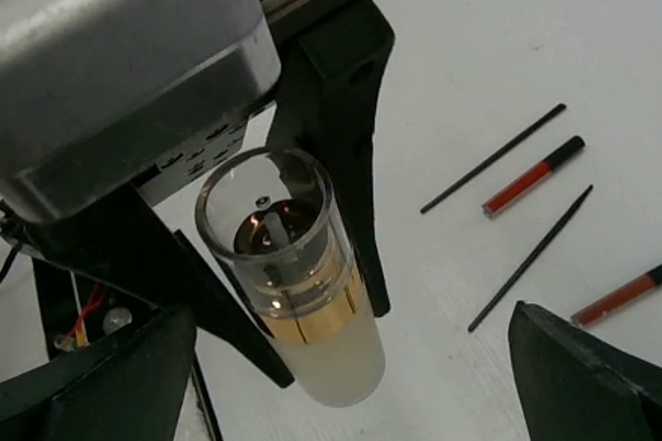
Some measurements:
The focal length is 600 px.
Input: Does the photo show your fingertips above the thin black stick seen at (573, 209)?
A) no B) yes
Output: A) no
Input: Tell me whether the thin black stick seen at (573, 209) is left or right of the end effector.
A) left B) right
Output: B) right
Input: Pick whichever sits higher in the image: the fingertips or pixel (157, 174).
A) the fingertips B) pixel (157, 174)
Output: B) pixel (157, 174)
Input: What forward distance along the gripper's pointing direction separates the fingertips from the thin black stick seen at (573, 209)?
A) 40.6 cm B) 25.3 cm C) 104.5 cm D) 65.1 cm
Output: B) 25.3 cm
